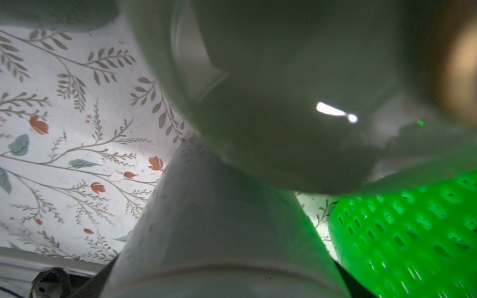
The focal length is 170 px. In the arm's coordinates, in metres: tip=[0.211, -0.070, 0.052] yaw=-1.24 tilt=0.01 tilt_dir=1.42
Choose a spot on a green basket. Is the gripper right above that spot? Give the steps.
Green basket: at (413, 232)
Spot straight below the gripper: (229, 183)
Offset right in the picture ~ 0.081 m
Offset up in the picture ~ 0.024 m (measured in the arm's xy plane; from this camera angle, the point appears below the landing spot)
Picture right, in the arm's axes = (cos(yaw), sin(yaw)) = (cos(-1.24), sin(-1.24)) = (0.325, -0.946)
Picture up, in the arm's axes = (-sin(yaw), cos(yaw)) = (0.946, 0.325)
Move = offset right * picture right + offset up * picture up = 0.081 * (0.325, -0.946) + 0.024 * (0.946, 0.325) = (0.049, -0.069) m
Target = tip + move = (0.211, -0.070) + (0.049, -0.069) = (0.260, -0.139) m
Length of the move = sqrt(0.049**2 + (-0.069)**2) = 0.085 m
Lined up (within 0.02 m)? 0.085 >= 0.02, so no
